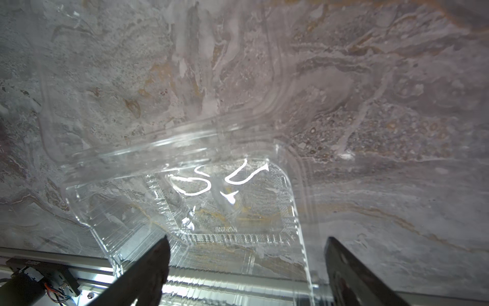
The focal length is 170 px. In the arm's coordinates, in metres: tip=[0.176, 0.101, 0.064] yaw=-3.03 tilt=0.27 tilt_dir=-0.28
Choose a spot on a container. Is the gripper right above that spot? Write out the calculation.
Container: pixel (163, 79)
Going straight down, the gripper lands at: (262, 189)
Error right in the picture ≈ -0.080 m
Error up in the picture ≈ 0.081 m
Picture right, in the arm's axes = (cos(yaw), sin(yaw)) = (cos(-3.03), sin(-3.03)) = (-0.994, -0.111)
Picture up, in the arm's axes = (-sin(yaw), cos(yaw)) = (0.111, -0.994)
Move = error right * picture right + error up * picture up = -0.080 * (-0.994, -0.111) + 0.081 * (0.111, -0.994) = (0.089, -0.072) m
New position = tip + move = (0.176, 0.101) + (0.089, -0.072) = (0.265, 0.029) m
Distance to move = sqrt(0.089^2 + (-0.072)^2) = 0.114 m
Lined up (within 0.02 m)? 0.114 >= 0.02, so no
